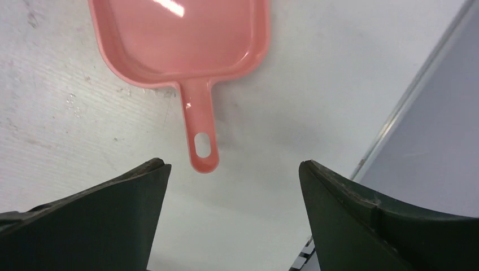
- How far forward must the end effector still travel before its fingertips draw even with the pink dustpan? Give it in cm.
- 12.5 cm
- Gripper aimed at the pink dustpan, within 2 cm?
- no
